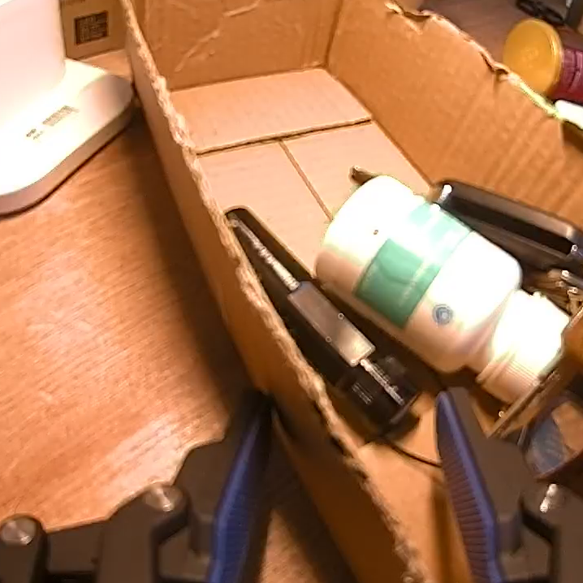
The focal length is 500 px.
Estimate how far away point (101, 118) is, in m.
0.192
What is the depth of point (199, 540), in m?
0.069
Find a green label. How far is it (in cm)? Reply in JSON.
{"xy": [421, 242], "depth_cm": 13.9}
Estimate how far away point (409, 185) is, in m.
0.222
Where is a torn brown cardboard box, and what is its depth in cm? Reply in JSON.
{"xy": [277, 76], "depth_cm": 25.1}
